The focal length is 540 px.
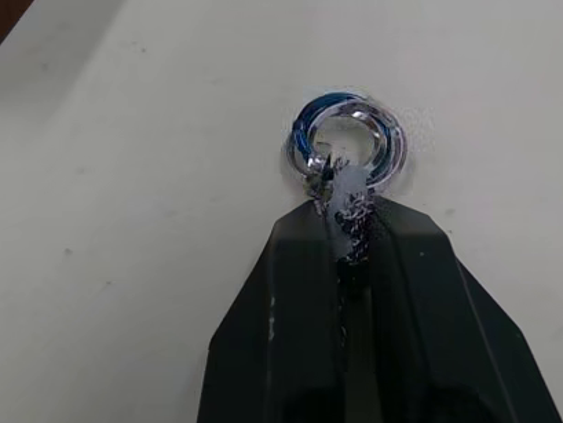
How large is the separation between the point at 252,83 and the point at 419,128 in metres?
0.04

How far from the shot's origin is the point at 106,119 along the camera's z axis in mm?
119

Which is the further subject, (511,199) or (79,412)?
(511,199)

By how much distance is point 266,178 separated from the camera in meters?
0.11

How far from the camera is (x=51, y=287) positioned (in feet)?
0.33

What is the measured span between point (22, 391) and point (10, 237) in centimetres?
2.9

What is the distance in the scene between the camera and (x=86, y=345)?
9.5 cm

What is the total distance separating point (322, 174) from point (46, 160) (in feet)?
0.19

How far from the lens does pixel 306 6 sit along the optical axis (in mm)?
138

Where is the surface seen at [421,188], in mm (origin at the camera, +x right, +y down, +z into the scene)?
(29, -5, 110)

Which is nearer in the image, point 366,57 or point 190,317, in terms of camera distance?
point 190,317

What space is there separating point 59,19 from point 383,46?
0.268ft

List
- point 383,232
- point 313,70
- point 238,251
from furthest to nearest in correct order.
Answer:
point 313,70, point 238,251, point 383,232

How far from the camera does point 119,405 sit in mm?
90

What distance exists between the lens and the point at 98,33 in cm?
13.2

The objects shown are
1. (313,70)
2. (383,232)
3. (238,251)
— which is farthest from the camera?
(313,70)

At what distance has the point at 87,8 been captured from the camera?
13.6 centimetres

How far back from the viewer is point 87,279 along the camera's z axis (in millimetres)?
100

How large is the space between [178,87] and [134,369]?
0.206 feet

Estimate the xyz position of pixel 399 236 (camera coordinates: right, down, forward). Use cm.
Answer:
(1.7, 0.3, 7.6)

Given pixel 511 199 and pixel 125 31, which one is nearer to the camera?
pixel 511 199

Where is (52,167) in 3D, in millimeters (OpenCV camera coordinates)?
(-47, -9, 112)

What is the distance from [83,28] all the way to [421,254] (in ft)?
0.34
